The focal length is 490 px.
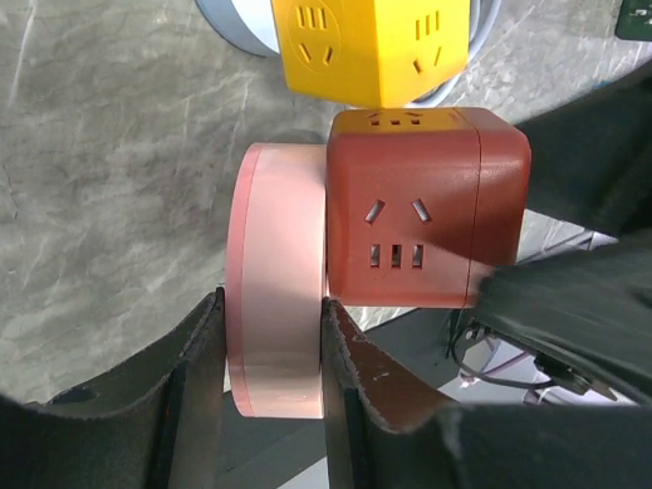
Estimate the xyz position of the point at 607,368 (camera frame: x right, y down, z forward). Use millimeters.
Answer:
(66, 29, 119)

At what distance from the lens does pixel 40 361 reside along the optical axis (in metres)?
0.223

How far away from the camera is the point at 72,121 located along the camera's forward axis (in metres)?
0.196

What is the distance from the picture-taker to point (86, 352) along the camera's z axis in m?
0.238

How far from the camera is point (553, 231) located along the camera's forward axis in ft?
2.149

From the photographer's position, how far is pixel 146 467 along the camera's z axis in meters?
0.062

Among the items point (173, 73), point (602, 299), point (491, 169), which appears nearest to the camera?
point (602, 299)

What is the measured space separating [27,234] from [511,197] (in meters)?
0.187

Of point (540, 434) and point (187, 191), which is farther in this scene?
point (187, 191)

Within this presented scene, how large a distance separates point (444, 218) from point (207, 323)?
7.3 centimetres

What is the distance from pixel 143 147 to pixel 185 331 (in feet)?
0.457

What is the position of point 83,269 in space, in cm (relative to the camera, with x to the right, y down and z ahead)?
(-11.3, 1.2, 22.2)

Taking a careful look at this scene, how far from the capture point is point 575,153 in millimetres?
190

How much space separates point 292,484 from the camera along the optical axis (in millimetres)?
414

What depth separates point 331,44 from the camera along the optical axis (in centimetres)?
19.4

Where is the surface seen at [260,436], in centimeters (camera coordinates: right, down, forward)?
(-4.8, 14.2, 35.9)

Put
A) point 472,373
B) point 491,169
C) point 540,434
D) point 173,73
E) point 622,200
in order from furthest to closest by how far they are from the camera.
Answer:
point 472,373, point 173,73, point 622,200, point 491,169, point 540,434

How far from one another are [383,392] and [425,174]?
0.077 meters

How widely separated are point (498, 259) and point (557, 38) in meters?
0.410

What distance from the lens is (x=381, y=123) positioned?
0.154 meters

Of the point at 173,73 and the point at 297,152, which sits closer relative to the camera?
the point at 297,152
